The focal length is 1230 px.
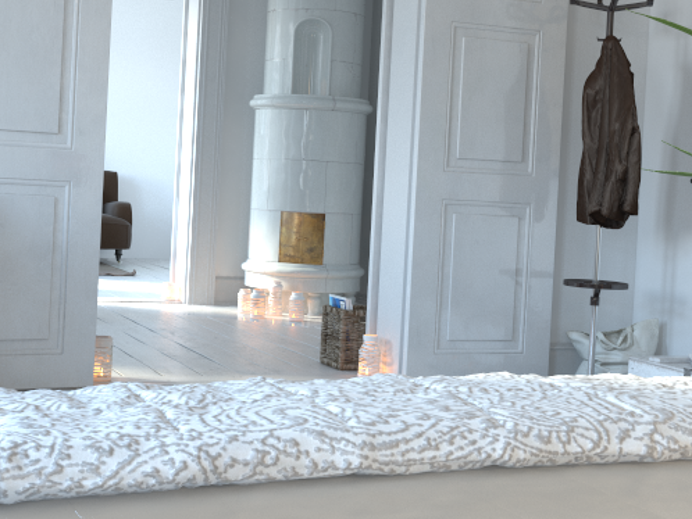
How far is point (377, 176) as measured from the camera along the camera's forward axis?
528 cm

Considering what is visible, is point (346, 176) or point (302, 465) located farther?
point (346, 176)

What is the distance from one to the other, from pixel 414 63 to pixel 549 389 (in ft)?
12.7

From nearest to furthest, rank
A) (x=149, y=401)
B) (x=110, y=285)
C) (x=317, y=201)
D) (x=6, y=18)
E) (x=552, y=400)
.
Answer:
(x=149, y=401), (x=552, y=400), (x=6, y=18), (x=317, y=201), (x=110, y=285)

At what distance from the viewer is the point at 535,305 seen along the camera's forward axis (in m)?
5.22

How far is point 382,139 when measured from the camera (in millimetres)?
5274

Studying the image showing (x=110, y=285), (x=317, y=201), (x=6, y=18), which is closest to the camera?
(x=6, y=18)

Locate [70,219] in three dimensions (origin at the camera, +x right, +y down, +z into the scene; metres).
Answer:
(-0.99, -0.14, 4.38)

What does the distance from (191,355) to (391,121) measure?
55.3 inches

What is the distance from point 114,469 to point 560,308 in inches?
180

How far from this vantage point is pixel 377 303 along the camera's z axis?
532 centimetres

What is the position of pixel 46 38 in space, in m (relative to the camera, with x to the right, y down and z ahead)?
(-1.06, -0.79, 4.27)

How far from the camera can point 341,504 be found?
0.96m

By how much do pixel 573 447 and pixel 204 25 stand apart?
688 centimetres

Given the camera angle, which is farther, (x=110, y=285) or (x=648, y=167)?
(x=110, y=285)

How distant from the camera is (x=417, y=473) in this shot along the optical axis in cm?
107

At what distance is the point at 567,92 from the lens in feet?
17.4

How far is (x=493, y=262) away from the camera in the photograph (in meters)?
5.12

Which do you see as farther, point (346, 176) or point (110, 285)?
point (110, 285)

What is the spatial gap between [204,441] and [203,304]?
22.6ft

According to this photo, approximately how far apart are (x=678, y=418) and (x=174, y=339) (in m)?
5.06

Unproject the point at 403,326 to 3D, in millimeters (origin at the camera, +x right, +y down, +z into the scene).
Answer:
(232, 273, 5077)

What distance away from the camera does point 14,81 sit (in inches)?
166
